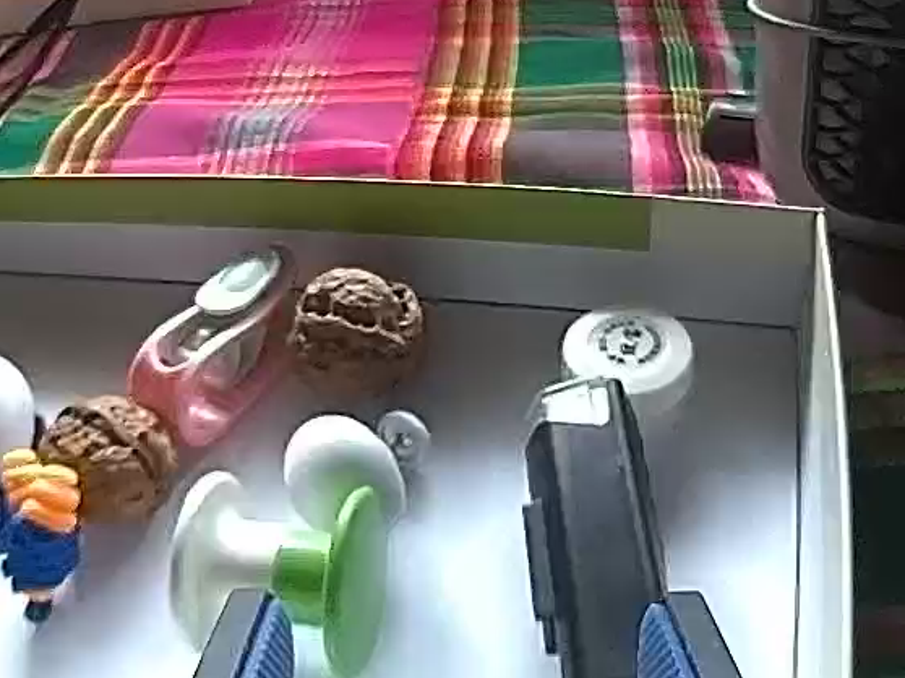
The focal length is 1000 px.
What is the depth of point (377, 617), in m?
0.177
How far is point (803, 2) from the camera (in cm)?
20.1
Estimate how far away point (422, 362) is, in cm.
22.7
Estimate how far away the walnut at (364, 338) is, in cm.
21.2
